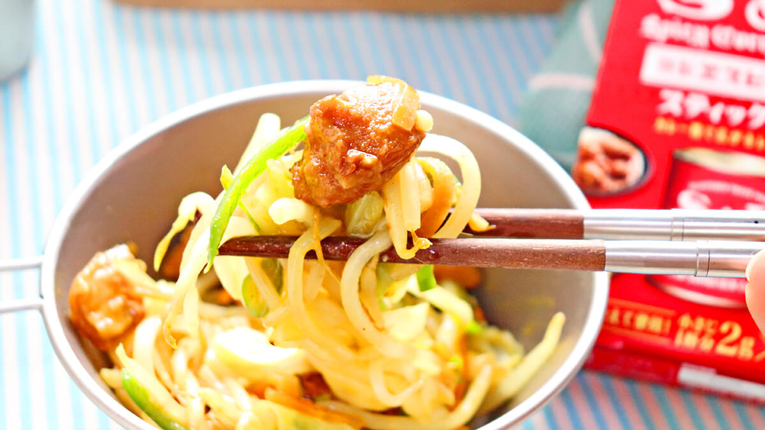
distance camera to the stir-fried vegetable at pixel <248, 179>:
23cm.
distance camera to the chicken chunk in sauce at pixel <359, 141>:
22cm.
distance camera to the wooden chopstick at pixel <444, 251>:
23cm.
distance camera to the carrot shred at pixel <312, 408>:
26cm.
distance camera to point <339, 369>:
26cm.
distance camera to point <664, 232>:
23cm.
